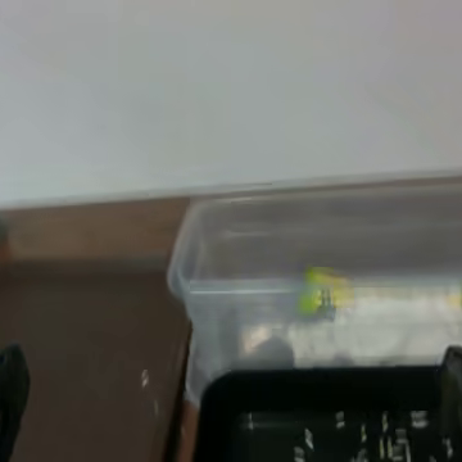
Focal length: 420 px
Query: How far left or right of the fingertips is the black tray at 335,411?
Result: 2.8 inches right
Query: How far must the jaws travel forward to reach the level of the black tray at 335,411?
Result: 5.1 inches
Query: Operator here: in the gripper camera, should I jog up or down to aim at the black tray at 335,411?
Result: down
